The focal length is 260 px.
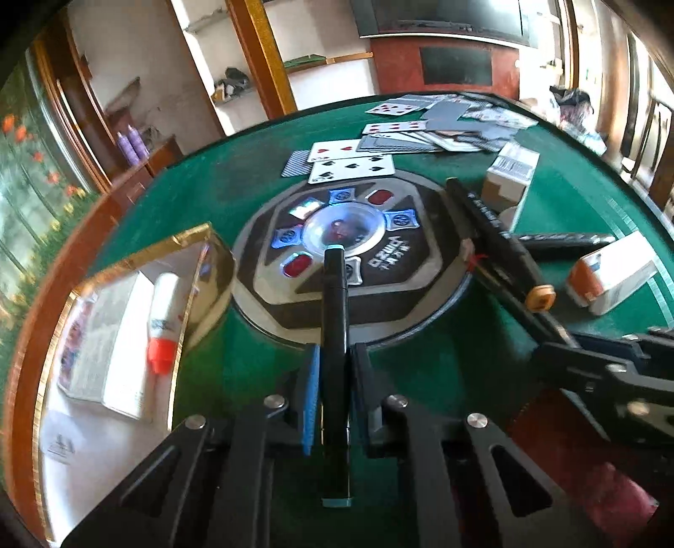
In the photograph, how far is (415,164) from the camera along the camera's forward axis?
0.235m

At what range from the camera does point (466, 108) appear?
1.050 feet

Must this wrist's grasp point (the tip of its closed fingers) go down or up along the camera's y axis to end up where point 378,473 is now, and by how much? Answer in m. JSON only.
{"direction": "down", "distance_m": 0.050}

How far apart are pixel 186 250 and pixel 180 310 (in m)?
0.047

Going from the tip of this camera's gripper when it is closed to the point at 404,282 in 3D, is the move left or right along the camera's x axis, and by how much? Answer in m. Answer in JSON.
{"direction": "right", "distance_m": 0.041}

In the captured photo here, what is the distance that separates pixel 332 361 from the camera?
0.361 ft

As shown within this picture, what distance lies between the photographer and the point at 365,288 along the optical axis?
0.510ft

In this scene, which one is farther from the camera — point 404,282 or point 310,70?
point 310,70

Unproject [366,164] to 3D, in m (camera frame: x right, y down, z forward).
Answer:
(0.033, -0.125, 0.250)

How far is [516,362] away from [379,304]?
0.279 feet

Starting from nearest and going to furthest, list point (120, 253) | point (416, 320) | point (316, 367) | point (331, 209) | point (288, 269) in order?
1. point (316, 367)
2. point (416, 320)
3. point (288, 269)
4. point (331, 209)
5. point (120, 253)

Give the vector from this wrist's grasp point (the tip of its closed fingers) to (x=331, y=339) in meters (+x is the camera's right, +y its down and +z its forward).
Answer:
(-0.002, -0.009, -0.014)

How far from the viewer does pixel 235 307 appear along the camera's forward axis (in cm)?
16.8

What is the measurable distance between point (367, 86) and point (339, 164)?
1.333 metres

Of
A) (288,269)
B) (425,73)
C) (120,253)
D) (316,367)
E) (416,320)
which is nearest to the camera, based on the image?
(316,367)

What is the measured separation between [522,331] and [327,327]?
0.107m

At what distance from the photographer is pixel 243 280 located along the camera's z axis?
0.183 m

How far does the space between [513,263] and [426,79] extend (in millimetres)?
1613

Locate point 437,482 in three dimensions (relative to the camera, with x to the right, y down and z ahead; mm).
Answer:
(23, 45, 43)

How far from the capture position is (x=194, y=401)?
0.130 metres

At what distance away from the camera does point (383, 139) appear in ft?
0.925

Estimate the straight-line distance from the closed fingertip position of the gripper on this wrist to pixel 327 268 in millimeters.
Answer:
45

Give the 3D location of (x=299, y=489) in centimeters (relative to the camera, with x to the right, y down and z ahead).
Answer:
(-1.7, 9.7, 9.3)

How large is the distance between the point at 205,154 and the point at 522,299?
22.71 inches

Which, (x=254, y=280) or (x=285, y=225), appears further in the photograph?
(x=285, y=225)

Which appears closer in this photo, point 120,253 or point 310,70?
point 120,253

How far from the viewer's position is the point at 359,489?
0.292 feet
